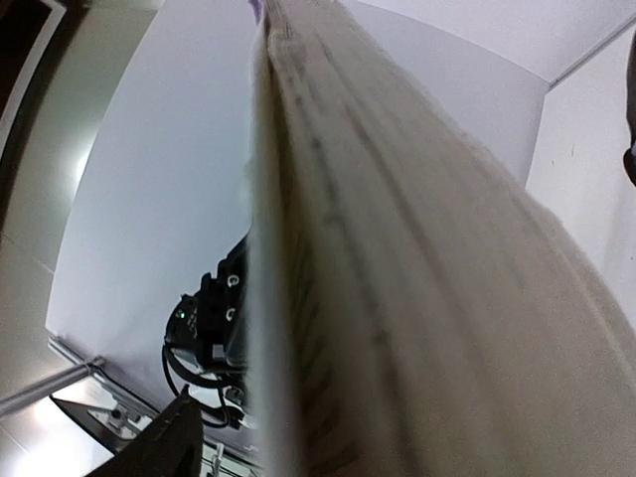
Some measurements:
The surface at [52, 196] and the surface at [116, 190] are 67.5 cm apart.
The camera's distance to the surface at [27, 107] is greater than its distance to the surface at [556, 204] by 65.1 cm.
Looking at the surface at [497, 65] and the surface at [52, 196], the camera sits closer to the surface at [497, 65].
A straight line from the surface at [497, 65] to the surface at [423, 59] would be 17.8 cm long.
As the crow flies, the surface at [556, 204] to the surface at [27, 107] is 188.7 cm.
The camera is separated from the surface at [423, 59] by 64.4 cm.
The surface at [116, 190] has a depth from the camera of 70.7 cm.
